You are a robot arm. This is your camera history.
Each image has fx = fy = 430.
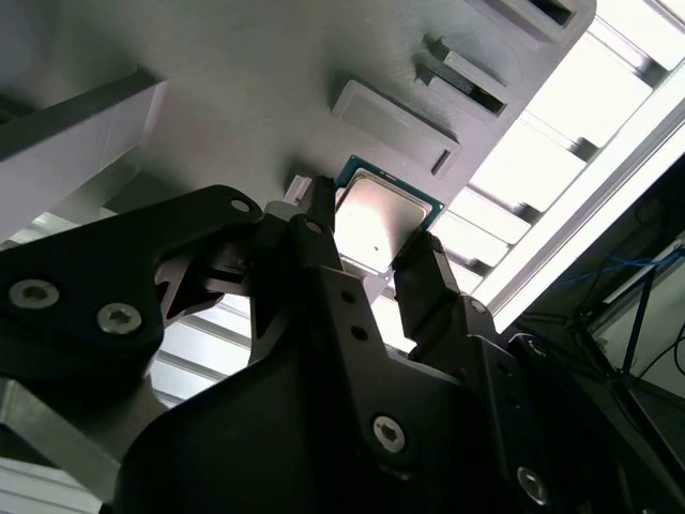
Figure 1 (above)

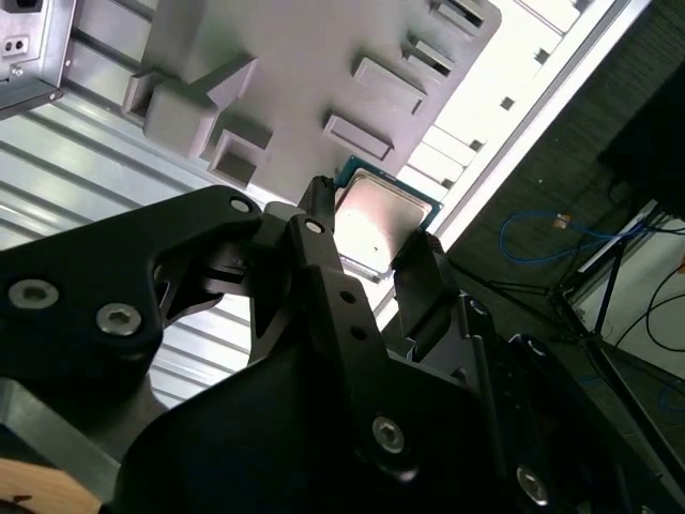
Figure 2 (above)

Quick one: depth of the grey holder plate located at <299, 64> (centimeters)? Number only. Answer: 31.6
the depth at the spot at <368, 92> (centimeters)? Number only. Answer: 32.6
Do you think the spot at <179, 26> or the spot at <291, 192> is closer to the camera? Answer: spot at <179, 26>
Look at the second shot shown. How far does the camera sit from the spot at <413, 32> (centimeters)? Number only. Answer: 30.4
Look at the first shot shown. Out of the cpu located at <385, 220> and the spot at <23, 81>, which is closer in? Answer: cpu located at <385, 220>
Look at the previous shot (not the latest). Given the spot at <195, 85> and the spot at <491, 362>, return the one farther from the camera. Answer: spot at <195, 85>
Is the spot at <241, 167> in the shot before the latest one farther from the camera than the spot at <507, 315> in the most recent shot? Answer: no
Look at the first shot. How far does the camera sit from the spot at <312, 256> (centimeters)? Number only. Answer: 10.0
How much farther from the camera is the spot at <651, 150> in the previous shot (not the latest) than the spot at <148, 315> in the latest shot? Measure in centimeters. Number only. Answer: 13.5
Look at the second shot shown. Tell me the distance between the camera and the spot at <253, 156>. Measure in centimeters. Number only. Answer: 35.5
